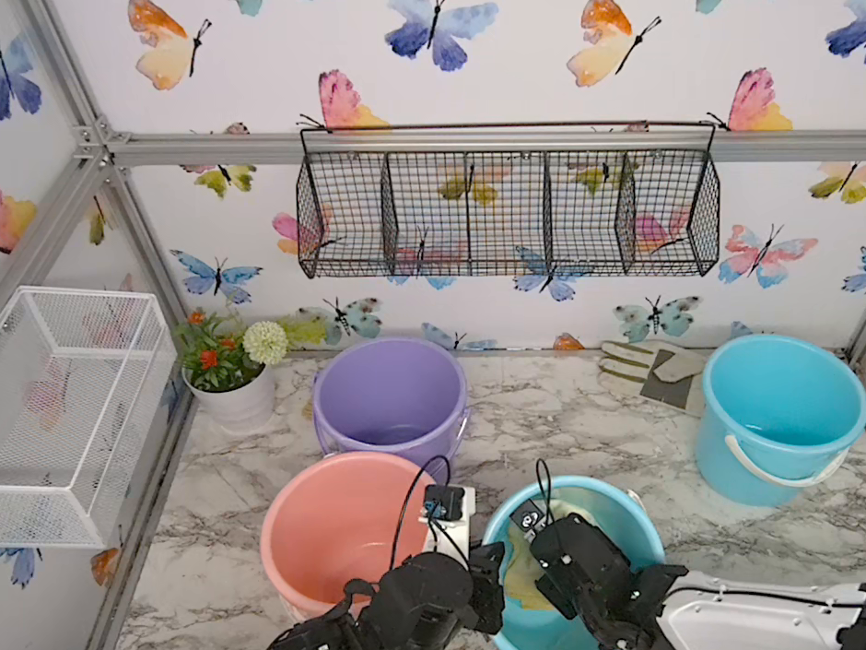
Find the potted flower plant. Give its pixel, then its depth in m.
(226, 369), 1.020 m
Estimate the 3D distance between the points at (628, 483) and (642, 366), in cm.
24.0
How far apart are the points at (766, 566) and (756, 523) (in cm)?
7.0
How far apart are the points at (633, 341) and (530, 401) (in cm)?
23.6
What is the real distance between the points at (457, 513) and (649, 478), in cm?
51.2
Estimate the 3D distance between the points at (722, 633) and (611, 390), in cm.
64.4
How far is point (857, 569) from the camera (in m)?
0.975
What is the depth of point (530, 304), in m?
1.187
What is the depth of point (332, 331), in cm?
124.1
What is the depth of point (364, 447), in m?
0.889
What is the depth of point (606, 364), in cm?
120.8
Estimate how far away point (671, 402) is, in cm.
115.9
